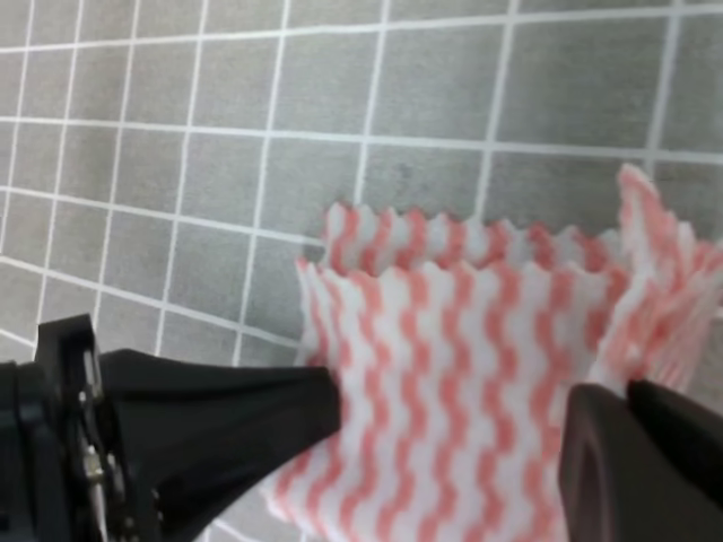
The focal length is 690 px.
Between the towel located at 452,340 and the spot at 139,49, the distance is 212 millimeters.
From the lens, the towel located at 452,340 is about 215 millimeters away.
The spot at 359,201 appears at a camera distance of 245 millimeters.
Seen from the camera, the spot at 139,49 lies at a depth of 322 millimeters.
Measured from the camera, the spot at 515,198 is 211 millimeters away.
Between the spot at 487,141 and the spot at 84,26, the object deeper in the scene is the spot at 84,26.
